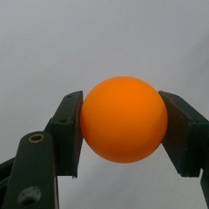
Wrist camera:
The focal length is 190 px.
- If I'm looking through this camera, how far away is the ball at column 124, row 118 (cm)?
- 7.9 cm
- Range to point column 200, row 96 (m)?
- 0.269 m
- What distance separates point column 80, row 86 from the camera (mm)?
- 236 mm
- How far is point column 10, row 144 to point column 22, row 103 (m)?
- 0.047 m
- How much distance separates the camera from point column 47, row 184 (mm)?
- 51 mm
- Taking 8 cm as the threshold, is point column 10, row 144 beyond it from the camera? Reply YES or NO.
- YES
